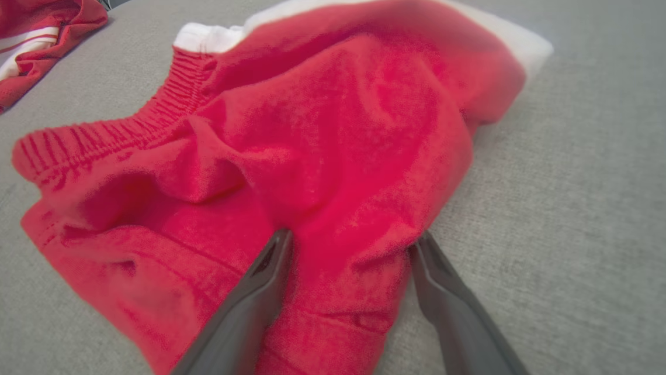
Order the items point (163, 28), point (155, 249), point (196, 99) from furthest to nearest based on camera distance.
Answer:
point (163, 28), point (196, 99), point (155, 249)

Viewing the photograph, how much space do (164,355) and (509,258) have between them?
11.5 centimetres

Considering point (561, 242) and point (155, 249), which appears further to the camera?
point (155, 249)

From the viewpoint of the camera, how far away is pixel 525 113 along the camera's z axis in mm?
110

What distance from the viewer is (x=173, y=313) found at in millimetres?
99

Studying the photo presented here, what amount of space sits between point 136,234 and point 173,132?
47 mm

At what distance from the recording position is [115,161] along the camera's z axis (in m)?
0.126

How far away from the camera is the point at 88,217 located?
11.6cm

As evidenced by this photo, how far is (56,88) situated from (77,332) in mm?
266

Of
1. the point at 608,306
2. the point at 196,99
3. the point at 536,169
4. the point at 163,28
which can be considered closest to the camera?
the point at 608,306

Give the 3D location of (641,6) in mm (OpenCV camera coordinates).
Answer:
(156, -93, 136)

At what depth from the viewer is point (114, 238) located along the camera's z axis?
0.118 m

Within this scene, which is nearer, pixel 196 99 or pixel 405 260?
pixel 405 260

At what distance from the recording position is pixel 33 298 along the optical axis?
13.2 centimetres

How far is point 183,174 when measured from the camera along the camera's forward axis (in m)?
0.123

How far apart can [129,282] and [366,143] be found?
10.3 centimetres

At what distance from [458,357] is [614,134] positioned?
9.7cm

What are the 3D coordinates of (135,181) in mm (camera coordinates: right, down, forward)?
(-83, -3, 123)

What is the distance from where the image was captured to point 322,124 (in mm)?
108

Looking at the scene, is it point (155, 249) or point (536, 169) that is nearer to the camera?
point (536, 169)

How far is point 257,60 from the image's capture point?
126 mm

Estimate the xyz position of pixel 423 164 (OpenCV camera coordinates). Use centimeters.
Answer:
(3.0, -0.8, 9.4)

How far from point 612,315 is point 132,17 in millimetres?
464
